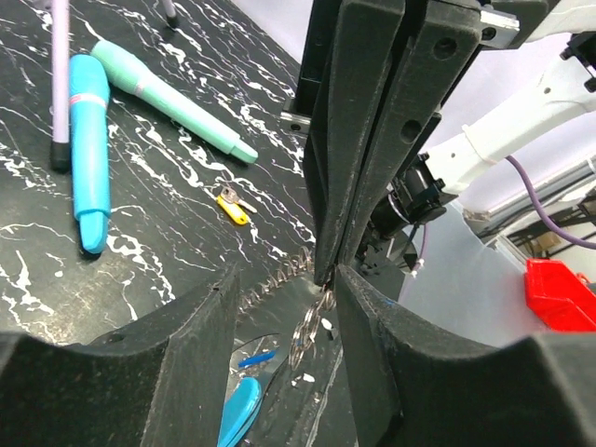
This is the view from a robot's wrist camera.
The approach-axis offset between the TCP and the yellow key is 232mm.
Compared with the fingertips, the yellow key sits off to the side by 72mm left.
